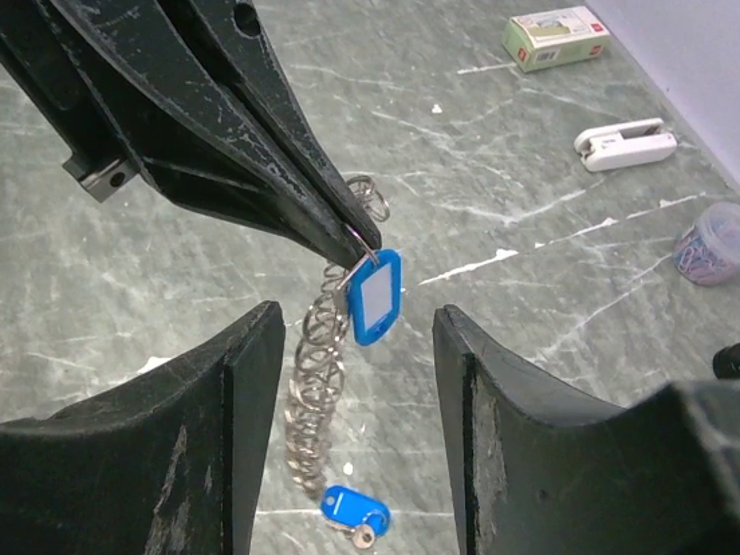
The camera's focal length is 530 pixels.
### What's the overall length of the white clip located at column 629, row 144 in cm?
10.0cm

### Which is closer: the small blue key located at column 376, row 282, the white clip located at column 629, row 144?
The small blue key

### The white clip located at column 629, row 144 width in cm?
4.4cm

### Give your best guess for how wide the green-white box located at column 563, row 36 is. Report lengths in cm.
6.2cm

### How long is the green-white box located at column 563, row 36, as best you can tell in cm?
12.2cm

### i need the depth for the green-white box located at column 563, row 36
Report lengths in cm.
59.0cm

